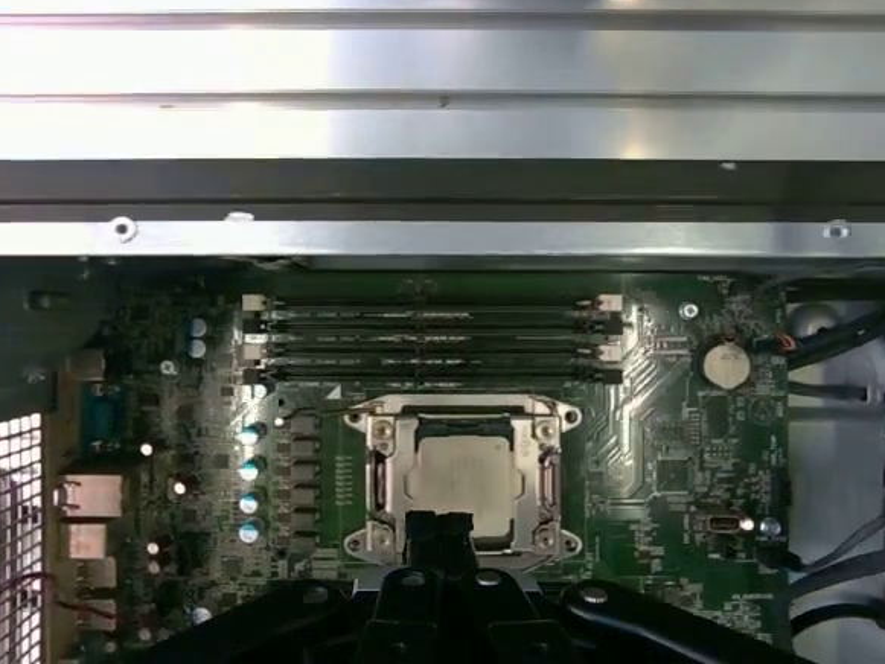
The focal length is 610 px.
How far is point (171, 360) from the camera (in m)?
0.265
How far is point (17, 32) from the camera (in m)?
0.291
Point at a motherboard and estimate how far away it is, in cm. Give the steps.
Location: (281, 408)
Edge pixels: (73, 464), (784, 444)
Apparent span = sqrt((784 - 73)^2 + (464 - 444)^2) = 711 px
Physical span: about 30.2 cm
Depth = focal length * physical span / apparent span = 610 * 30.2 / 711 = 25.9 cm
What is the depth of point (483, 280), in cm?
26.3
